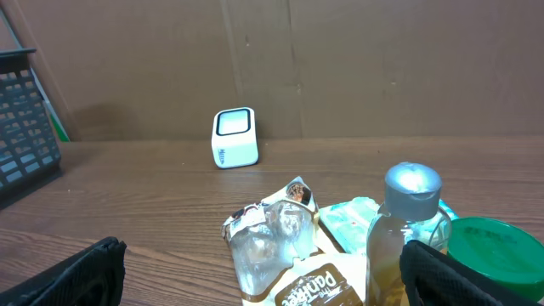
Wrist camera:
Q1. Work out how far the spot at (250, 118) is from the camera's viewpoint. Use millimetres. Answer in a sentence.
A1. That's 574 mm.

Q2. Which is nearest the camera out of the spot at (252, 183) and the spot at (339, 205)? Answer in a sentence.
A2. That would be the spot at (339, 205).

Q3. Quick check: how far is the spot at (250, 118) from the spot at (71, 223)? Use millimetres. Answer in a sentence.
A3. I'd say 368 mm.

